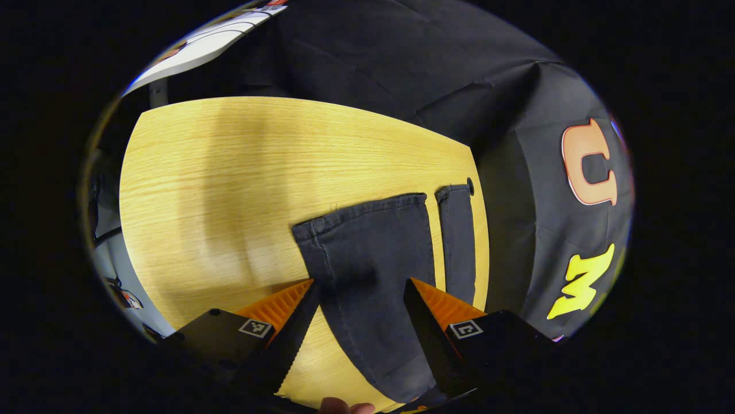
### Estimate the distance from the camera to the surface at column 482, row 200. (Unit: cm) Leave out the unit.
53.0

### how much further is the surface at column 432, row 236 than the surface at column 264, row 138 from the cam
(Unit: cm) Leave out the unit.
14.6

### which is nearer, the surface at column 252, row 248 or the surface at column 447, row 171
surface at column 252, row 248

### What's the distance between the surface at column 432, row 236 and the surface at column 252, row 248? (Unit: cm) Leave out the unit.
23.7

